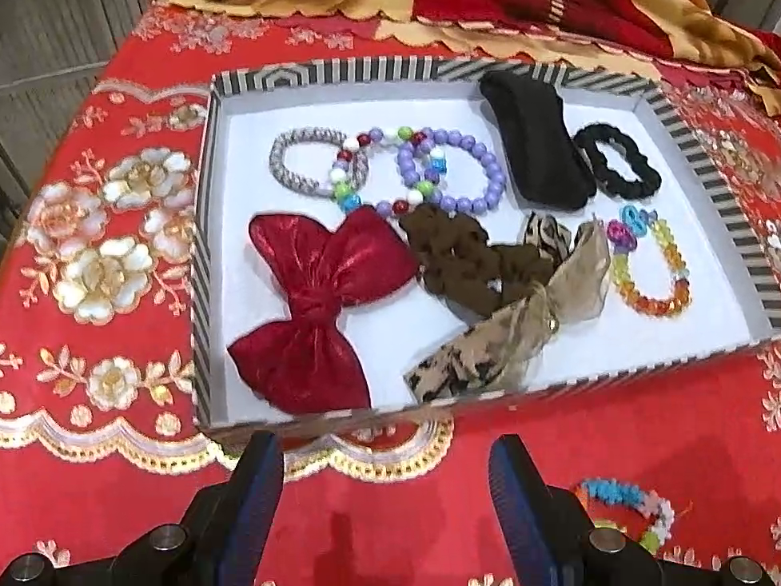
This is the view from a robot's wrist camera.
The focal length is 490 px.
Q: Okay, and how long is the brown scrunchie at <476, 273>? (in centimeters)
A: About 7 cm, I think.
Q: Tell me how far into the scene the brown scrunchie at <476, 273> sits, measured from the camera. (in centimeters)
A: About 24 cm from the camera.
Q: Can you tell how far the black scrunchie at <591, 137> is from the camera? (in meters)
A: The camera is 0.31 m from the black scrunchie at <591, 137>.
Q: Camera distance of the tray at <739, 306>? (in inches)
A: The depth is 10 in.
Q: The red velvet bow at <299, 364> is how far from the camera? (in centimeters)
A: I'd estimate 21 cm.
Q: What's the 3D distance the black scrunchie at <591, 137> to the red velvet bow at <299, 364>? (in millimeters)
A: Roughly 258 mm in a straight line.
